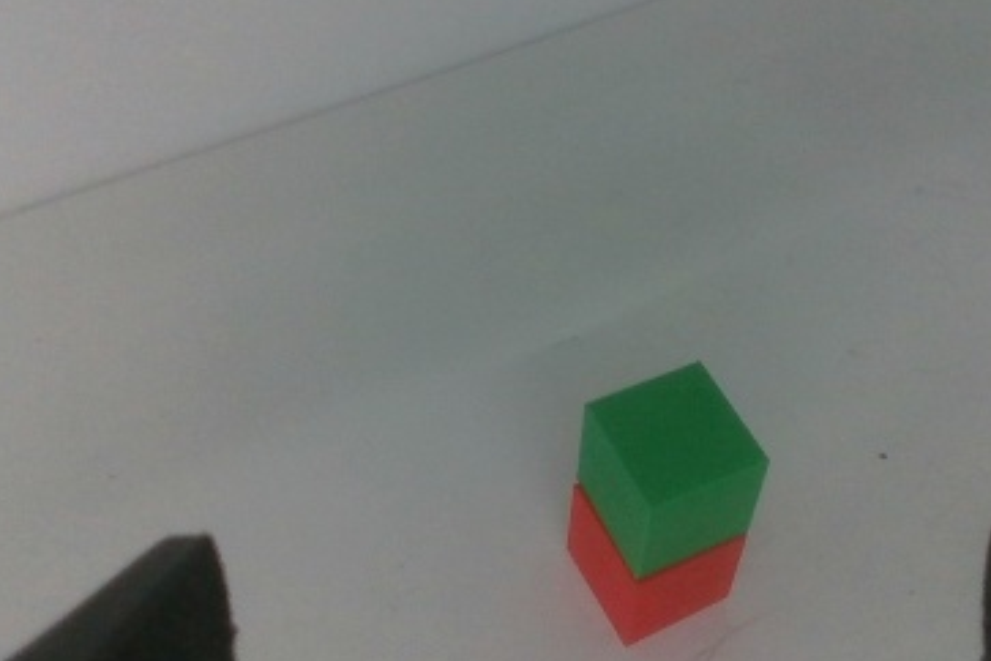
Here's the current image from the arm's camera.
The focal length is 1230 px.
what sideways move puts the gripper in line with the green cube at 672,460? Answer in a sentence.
To be in line with the green cube at 672,460, the fingertips should slide 3.0cm to the right.
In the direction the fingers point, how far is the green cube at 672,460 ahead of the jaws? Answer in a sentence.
Depth-wise, along the approach, the green cube at 672,460 lies in front of the fingers by 29.0cm.
